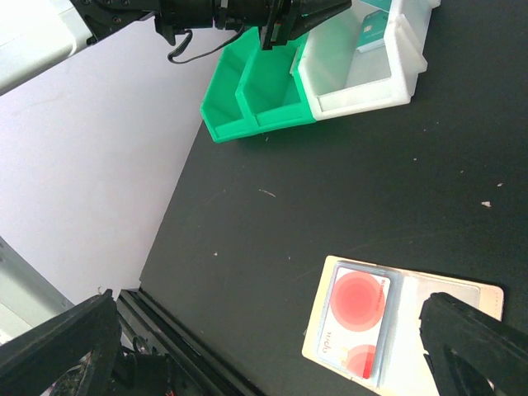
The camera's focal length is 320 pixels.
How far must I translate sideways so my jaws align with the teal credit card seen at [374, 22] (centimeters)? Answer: 14 centimeters right, approximately.
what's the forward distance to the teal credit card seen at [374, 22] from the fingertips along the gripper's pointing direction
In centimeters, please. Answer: Looks like 40 centimeters.
